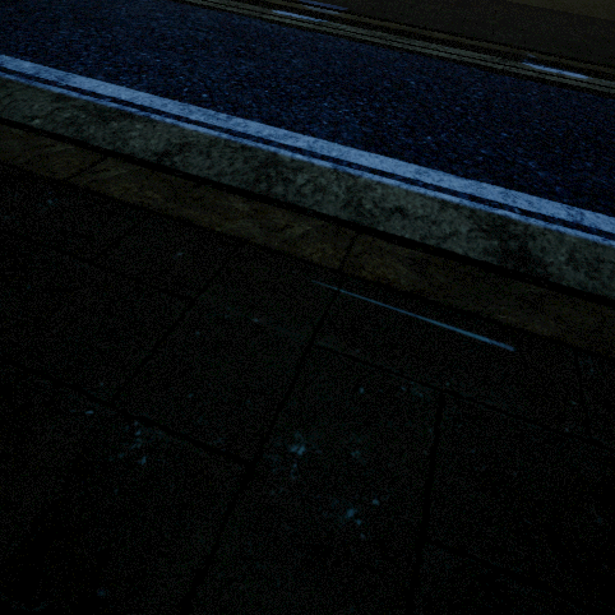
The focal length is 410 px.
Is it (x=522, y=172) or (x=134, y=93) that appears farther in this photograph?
(x=134, y=93)

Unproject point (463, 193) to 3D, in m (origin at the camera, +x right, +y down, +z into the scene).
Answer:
(0.82, -0.61, 2.10)

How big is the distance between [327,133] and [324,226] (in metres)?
1.03

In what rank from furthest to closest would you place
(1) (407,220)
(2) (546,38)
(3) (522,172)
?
(2) (546,38)
(3) (522,172)
(1) (407,220)

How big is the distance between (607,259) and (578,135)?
165 cm

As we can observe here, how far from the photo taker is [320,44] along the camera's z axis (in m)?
3.96

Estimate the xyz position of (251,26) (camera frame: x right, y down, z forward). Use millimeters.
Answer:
(-584, -2999, 4160)

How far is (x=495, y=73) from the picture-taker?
3911 millimetres

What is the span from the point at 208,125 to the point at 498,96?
256cm

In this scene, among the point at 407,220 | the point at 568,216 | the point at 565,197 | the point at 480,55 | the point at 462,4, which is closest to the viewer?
the point at 407,220

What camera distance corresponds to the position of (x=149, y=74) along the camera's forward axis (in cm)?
281

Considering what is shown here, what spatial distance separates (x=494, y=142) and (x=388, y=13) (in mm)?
3999

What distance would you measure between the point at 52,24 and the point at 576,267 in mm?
4361

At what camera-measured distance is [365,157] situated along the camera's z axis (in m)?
2.27

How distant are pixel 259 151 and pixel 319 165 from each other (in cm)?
34

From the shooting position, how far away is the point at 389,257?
5.32 feet

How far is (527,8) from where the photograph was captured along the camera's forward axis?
744cm

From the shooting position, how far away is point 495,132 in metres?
2.77

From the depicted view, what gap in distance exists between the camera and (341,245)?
5.35 ft

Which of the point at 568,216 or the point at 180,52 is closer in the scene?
the point at 568,216

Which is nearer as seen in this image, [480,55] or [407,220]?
[407,220]

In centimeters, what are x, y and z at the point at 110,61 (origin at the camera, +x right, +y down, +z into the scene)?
(-144, -181, 291)

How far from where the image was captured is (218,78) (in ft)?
9.57
